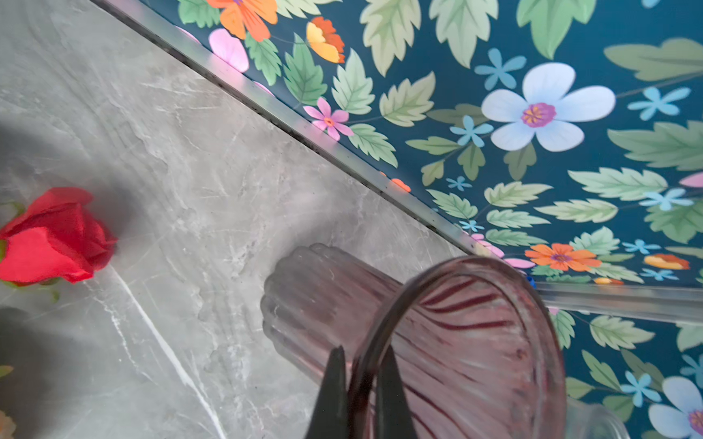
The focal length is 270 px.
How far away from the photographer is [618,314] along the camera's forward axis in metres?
0.404

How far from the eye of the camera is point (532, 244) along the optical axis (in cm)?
39.3

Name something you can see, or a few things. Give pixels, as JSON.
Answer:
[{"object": "dark pink vase", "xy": [455, 329]}]

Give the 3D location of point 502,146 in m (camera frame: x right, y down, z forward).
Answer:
(0.148, -0.068, 0.262)

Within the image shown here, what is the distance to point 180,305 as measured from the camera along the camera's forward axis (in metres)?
0.238

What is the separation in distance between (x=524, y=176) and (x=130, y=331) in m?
0.384

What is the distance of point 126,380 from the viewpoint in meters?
0.217

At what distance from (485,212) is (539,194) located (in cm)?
7.5

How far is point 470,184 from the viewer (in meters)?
0.329

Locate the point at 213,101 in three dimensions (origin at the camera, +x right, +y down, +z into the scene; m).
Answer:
(-0.139, -0.112, 0.271)

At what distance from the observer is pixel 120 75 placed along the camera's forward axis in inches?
9.42

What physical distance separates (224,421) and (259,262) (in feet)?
0.418

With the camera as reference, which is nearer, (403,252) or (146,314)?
(146,314)

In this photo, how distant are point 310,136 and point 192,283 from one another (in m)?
0.191

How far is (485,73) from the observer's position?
0.207 m

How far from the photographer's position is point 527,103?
215 mm

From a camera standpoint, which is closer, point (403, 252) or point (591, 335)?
point (403, 252)

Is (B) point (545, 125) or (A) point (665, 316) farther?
(A) point (665, 316)
